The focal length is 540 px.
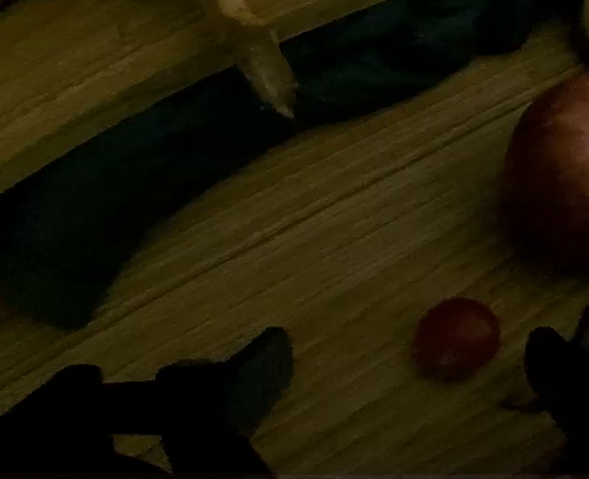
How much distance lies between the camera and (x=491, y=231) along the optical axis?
180mm

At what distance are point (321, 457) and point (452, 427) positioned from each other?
1.68 inches

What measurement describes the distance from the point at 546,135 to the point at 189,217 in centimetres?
12.8

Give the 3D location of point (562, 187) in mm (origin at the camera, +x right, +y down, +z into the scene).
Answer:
(74, -14, 134)

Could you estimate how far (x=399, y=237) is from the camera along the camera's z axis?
0.184 meters

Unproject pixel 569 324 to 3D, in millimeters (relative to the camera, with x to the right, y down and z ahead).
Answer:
(93, 31, 163)

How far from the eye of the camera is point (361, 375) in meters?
0.168

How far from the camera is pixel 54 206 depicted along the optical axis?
15.3 cm

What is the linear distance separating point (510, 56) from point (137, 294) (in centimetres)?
18.2

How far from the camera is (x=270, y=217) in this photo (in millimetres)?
193

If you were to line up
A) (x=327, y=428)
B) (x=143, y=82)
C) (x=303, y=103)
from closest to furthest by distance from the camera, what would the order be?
1. (x=143, y=82)
2. (x=327, y=428)
3. (x=303, y=103)

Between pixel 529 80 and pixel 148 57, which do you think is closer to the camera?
pixel 148 57

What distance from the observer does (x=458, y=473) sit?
152 mm

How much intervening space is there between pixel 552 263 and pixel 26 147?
0.175m

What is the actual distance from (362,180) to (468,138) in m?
0.045

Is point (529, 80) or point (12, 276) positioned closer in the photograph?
point (12, 276)

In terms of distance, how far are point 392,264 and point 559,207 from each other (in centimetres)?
6.2

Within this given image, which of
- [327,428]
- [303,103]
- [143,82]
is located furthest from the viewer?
[303,103]

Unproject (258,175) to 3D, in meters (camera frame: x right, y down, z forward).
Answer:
(-0.014, -0.024, 0.200)

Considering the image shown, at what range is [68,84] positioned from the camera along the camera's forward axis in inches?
5.60

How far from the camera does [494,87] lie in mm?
203

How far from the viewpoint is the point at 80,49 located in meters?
0.146

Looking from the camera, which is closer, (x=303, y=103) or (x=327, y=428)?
(x=327, y=428)
